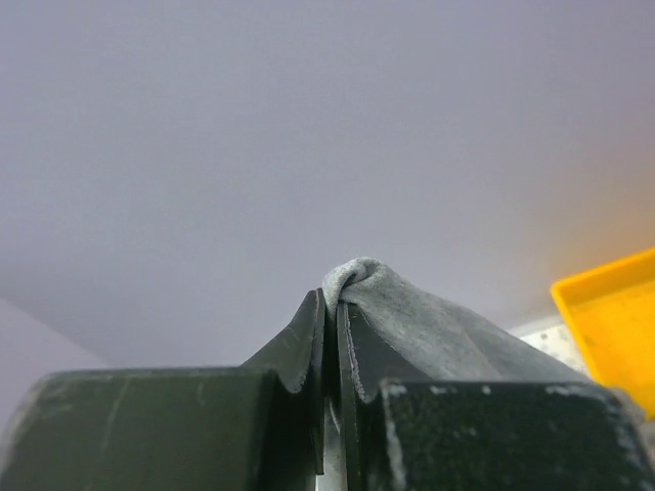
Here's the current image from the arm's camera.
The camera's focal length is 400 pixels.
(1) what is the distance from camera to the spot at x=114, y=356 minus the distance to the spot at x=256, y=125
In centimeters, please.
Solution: About 37.1 cm
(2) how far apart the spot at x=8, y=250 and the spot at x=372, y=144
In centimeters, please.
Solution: About 68.7 cm
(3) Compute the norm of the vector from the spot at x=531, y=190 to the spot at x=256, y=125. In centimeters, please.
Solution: About 40.4 cm
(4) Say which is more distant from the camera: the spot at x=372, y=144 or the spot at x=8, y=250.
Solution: The spot at x=8, y=250
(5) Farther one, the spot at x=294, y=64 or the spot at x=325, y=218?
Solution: The spot at x=325, y=218
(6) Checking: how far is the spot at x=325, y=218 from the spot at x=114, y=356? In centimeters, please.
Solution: About 63.4 cm
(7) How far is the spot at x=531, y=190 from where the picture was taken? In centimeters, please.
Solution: About 58.5 cm
